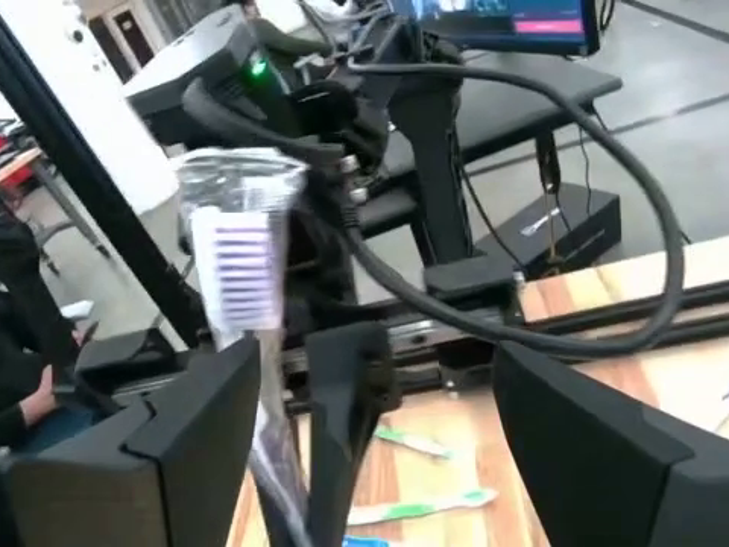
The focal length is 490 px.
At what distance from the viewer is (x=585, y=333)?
67.3 centimetres

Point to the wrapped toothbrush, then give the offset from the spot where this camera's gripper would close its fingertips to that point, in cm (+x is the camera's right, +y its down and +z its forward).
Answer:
(240,259), offset (-3.0, -2.2, -0.2)

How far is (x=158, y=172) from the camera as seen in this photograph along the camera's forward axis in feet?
13.56

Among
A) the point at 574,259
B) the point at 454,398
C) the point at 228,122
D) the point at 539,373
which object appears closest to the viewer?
the point at 539,373

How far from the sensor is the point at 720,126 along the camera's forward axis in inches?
97.35

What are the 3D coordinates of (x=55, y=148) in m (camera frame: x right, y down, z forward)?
(-0.328, -0.133, 0.499)

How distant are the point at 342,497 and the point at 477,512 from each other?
43.7 cm

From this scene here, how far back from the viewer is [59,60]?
3.53m

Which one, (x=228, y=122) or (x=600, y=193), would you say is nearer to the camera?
(x=228, y=122)

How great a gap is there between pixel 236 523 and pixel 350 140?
55.2cm

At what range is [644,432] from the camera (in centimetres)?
6.9

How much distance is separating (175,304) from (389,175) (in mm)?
562

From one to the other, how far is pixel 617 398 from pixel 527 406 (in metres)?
0.02

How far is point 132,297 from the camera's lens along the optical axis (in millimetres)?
3184

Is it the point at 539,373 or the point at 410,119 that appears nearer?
the point at 539,373

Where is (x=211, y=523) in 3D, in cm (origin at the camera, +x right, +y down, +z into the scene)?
(-2.4, 4.0, 7.6)

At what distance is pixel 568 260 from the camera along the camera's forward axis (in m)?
1.81

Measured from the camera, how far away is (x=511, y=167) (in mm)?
2678
